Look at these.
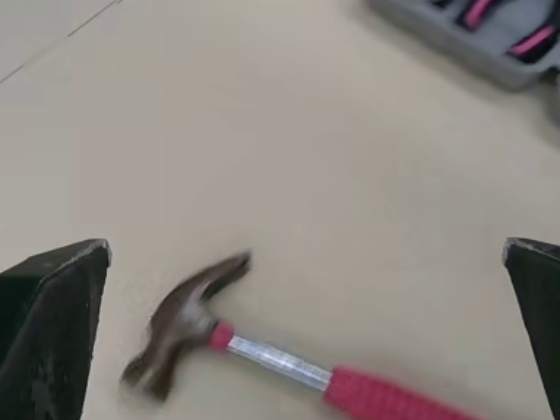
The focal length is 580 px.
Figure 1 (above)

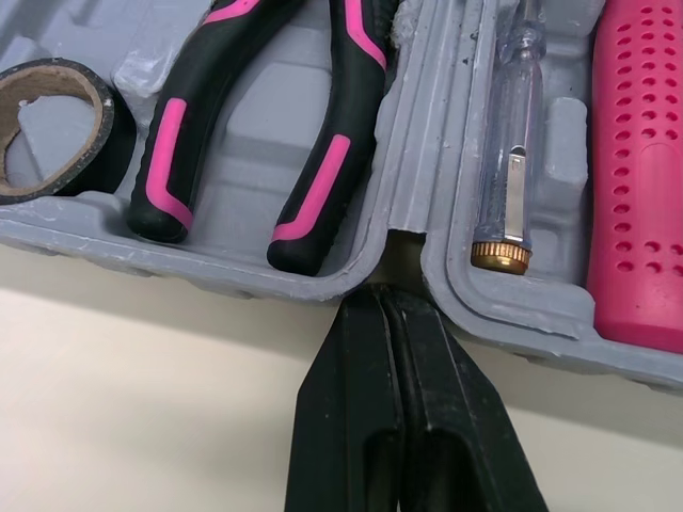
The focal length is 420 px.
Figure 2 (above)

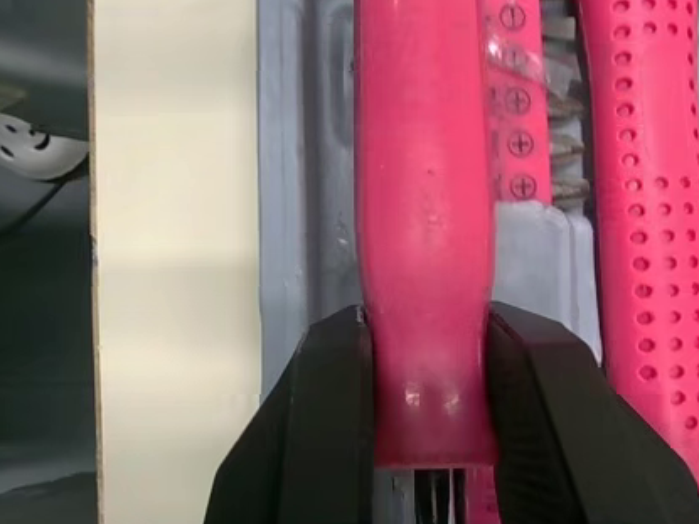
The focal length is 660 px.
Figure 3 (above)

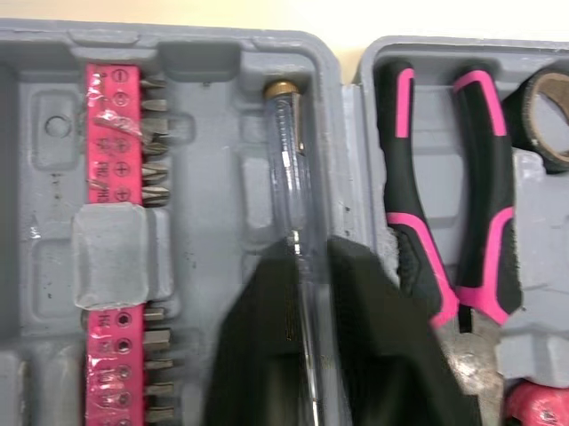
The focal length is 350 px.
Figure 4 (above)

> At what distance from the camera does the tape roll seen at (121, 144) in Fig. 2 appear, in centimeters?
10.5 centimeters
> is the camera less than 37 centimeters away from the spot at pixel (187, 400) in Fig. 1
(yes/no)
yes
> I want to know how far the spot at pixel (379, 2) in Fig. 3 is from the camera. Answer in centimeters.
9.6 centimeters
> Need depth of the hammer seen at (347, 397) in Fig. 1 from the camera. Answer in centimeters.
22.4 centimeters
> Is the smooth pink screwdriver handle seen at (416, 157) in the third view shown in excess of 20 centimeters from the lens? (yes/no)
no
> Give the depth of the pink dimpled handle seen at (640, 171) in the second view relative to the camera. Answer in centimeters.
8.9 centimeters
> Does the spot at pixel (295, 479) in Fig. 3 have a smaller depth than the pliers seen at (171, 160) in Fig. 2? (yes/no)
yes
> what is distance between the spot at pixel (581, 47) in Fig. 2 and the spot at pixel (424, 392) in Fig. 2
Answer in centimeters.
10.7 centimeters
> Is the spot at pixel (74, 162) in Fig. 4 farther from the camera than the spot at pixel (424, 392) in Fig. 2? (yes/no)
yes
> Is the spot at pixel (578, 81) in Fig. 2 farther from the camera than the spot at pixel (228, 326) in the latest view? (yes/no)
yes
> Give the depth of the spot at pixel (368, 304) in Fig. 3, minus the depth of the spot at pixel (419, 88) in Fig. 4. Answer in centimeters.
-4.7 centimeters
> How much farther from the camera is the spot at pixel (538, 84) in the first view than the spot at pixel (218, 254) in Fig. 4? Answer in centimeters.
19.4 centimeters
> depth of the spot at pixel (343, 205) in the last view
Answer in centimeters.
11.6 centimeters
